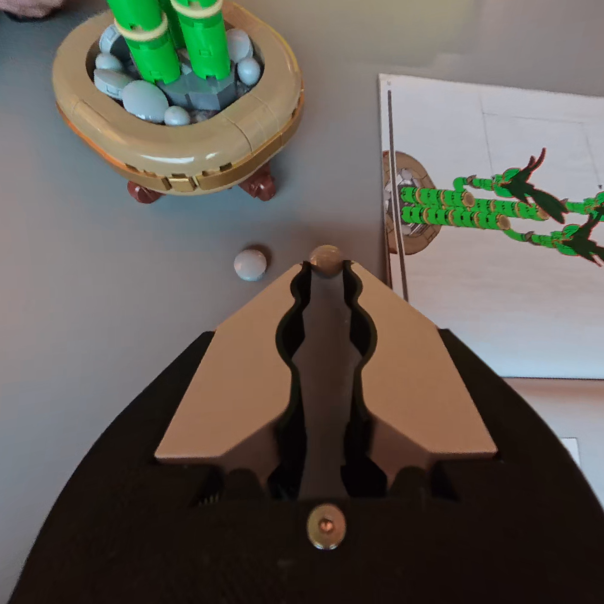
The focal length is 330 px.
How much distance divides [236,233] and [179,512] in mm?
140

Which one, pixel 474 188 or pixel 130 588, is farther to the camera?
pixel 474 188

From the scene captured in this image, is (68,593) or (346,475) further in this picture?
(346,475)

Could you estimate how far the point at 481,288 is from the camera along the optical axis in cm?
16.6

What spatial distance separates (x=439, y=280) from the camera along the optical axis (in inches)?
6.57

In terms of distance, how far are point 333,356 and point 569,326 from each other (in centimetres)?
12.3

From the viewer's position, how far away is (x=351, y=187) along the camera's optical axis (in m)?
0.189

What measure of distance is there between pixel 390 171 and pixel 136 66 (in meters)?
0.131

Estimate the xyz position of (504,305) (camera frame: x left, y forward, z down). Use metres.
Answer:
(-0.106, 0.163, 0.001)

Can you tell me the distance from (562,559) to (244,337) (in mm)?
78

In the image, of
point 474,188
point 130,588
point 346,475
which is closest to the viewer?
point 130,588

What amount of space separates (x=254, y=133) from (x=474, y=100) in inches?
6.64

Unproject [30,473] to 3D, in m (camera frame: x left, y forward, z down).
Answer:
(0.106, 0.145, 0.067)

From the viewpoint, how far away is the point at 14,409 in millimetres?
152

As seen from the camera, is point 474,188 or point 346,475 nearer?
point 346,475

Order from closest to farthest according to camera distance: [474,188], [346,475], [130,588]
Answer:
1. [130,588]
2. [346,475]
3. [474,188]

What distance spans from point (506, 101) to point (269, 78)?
0.569 feet

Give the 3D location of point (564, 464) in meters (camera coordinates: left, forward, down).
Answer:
(-0.049, 0.058, 0.030)

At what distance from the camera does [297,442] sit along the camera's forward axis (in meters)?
0.146

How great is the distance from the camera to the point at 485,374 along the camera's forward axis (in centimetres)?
7.8

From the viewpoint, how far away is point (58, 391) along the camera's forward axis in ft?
0.507

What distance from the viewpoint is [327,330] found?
16.3 cm

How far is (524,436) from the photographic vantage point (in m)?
0.063
